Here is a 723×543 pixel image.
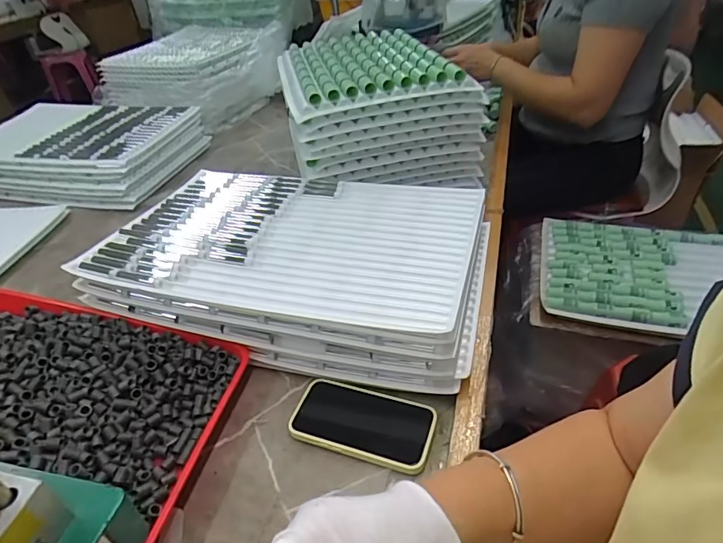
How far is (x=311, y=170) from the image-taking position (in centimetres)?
77.8

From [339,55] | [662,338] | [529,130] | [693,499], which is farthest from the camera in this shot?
[529,130]

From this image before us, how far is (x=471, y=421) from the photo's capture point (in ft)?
1.557

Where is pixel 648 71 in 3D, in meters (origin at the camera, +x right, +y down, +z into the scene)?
(0.599, -0.415, 0.964)

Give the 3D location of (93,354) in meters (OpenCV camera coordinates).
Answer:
(-0.311, 0.097, 0.537)

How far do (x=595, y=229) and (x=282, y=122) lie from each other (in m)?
0.815

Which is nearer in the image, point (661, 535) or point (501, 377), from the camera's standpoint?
point (661, 535)

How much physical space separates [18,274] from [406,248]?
0.698 meters

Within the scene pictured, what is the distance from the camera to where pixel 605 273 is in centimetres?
91.2

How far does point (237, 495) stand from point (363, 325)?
0.206 metres

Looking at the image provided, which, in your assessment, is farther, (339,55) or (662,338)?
(339,55)

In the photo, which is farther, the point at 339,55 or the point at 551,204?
the point at 551,204

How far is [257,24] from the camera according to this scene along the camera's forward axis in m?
1.636

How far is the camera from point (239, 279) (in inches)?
22.16

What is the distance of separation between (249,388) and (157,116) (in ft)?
2.758

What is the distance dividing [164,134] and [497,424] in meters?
1.006

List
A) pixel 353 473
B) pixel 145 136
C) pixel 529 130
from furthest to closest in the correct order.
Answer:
pixel 529 130 > pixel 145 136 > pixel 353 473

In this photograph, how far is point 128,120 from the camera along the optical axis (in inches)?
43.11

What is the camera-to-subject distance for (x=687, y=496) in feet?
0.726

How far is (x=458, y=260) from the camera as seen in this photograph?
569 mm

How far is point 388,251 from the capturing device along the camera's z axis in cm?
59.6

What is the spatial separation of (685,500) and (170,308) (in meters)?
0.530

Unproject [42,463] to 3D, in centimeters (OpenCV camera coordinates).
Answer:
(-30.0, 18.1, 43.6)
